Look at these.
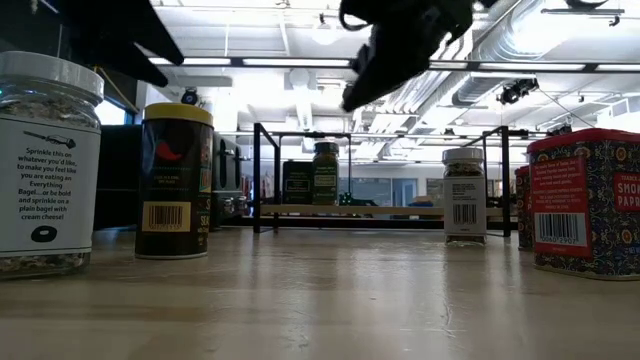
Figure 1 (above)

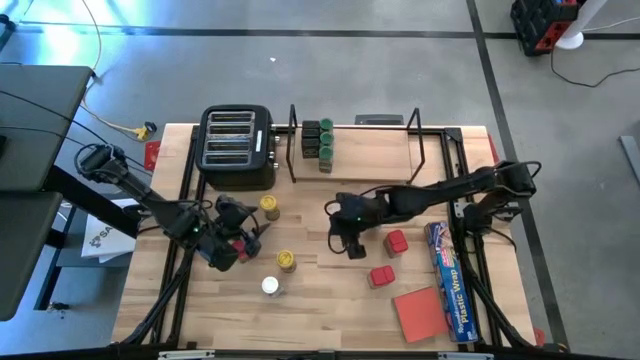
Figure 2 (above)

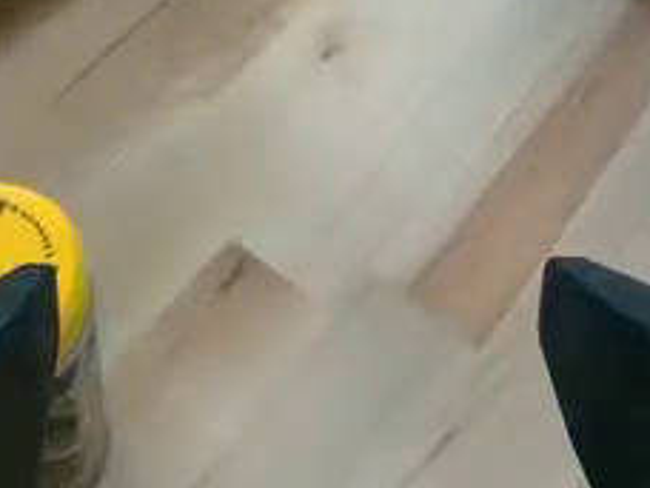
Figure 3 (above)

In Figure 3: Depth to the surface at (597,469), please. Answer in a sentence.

I'd estimate 10.0 cm.

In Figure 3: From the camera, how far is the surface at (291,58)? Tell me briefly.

Close to 37.1 cm.

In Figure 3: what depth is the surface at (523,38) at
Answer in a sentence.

Its depth is about 39.4 cm.

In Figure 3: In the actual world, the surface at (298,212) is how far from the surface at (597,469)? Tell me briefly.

Straight line: 24.1 cm.

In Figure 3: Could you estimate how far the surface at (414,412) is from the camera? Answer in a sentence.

It's about 30.7 cm away.

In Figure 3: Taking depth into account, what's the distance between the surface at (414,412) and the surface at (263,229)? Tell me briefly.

About 8.0 cm, straight-line.

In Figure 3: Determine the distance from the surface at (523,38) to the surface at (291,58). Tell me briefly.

About 9.9 cm, straight-line.

